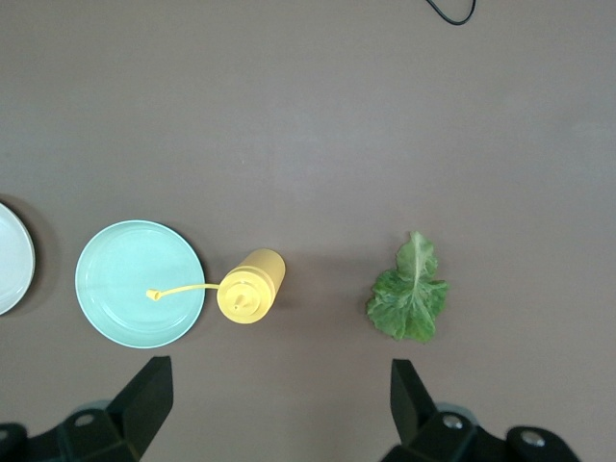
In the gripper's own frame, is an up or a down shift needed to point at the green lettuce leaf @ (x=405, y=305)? down
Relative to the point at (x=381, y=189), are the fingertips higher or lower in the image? lower
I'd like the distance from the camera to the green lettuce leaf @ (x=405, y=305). approximately 22.2 inches
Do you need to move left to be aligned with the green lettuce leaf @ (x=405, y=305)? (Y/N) N
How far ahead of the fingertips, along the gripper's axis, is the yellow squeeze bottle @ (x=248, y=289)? approximately 9.5 inches
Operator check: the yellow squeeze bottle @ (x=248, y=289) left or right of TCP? left
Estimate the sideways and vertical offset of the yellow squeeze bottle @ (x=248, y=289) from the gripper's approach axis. left 2.1 inches / down 1.2 inches
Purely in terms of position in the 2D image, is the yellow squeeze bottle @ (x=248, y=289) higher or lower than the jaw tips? higher
